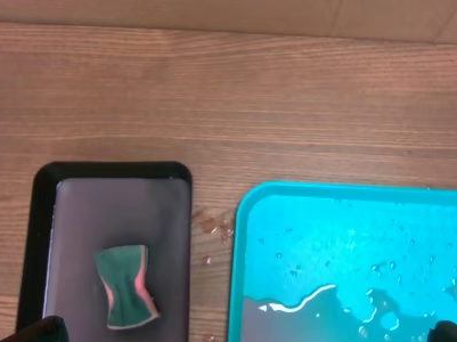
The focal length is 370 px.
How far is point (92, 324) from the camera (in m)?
0.43
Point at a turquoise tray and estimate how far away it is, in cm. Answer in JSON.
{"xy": [369, 261], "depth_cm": 44.8}
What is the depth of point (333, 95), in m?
0.50
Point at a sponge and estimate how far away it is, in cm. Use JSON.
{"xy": [119, 261], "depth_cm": 41.7}
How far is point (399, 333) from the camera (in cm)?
43.0
